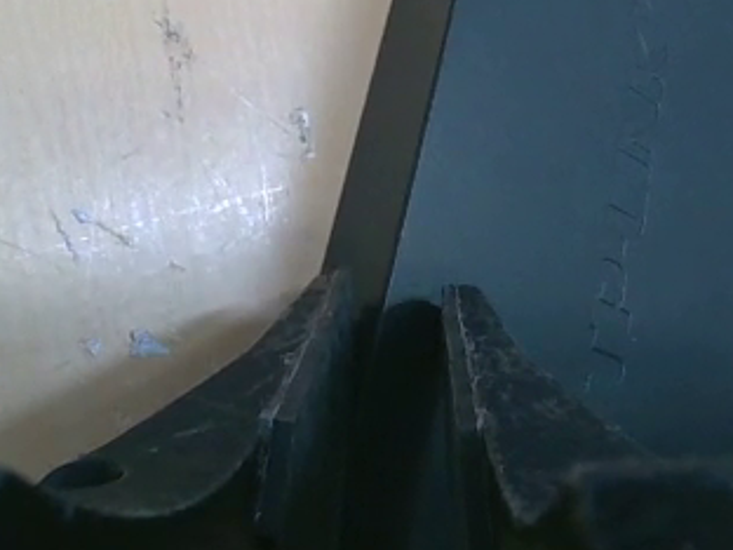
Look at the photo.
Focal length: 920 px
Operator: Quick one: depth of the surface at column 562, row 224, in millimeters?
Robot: Its depth is about 165 mm.
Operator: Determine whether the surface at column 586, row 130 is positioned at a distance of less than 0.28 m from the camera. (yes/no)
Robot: yes
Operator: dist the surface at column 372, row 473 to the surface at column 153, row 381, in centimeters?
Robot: Straight line: 3.8 cm.
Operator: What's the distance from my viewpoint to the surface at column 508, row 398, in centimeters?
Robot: Approximately 9.5 cm.
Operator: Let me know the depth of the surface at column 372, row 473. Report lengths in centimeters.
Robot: About 14.3 cm.
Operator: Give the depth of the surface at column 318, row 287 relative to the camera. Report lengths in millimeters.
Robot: About 142 mm.
